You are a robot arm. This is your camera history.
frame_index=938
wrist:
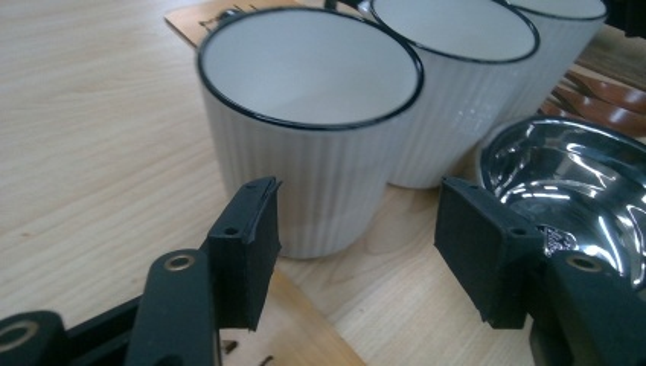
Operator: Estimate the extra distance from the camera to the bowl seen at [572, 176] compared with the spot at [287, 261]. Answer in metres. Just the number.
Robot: 0.038
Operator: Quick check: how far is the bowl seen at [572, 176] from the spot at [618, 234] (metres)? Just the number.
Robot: 0.042
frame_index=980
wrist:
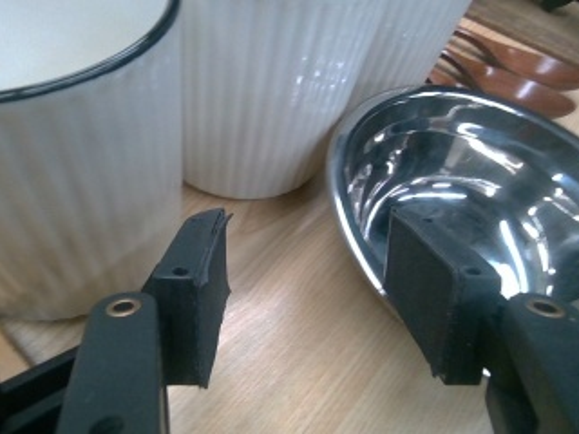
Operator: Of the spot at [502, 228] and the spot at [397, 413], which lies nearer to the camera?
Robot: spot at [397, 413]
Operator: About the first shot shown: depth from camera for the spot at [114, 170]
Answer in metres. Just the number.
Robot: 0.206
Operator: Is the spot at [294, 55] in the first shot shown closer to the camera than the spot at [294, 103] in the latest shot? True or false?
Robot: false
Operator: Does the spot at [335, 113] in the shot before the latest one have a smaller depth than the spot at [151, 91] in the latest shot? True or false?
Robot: false
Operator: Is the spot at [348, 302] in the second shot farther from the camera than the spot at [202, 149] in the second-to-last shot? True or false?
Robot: false
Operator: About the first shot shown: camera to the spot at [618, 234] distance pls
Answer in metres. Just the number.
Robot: 0.200
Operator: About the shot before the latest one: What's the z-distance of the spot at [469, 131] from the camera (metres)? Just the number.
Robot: 0.185
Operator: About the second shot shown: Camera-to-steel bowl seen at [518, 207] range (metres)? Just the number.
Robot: 0.196
